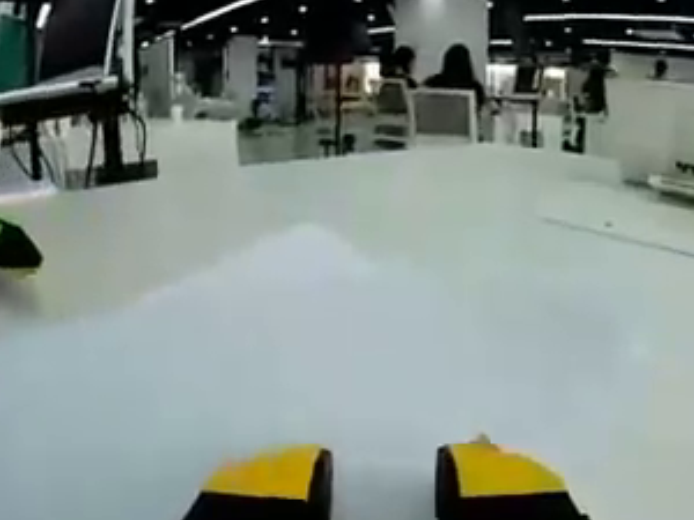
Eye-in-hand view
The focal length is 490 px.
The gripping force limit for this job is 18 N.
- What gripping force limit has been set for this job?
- The gripping force limit is 18 N.
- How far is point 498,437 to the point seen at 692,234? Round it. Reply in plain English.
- Point 498,437 and the point seen at 692,234 are 0.35 m apart.
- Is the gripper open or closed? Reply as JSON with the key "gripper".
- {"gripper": "open"}
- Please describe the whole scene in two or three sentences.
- A gripper with two yellow and black fingers points out over a broad pale surface in a large indoor room. A dark screen or panel on a stand is at the upper left, and a dark object with a greenish edge is partly in view at the left. In the background, people with dark hair are near chairs and desks under ceiling lights.
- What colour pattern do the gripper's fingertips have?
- They are yellow on top with black below and along the inner edges.
